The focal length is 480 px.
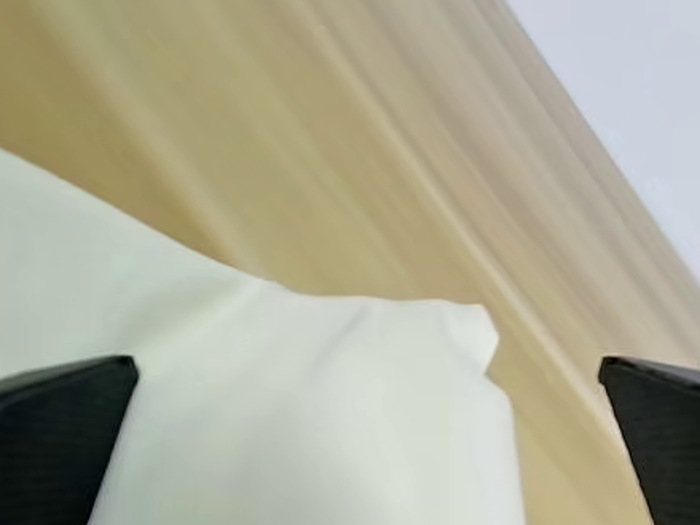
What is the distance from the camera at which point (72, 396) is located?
0.240ft

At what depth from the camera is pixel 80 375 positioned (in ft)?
0.250

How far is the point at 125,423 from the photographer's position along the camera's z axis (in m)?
0.091

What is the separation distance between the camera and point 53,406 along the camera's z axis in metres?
0.068
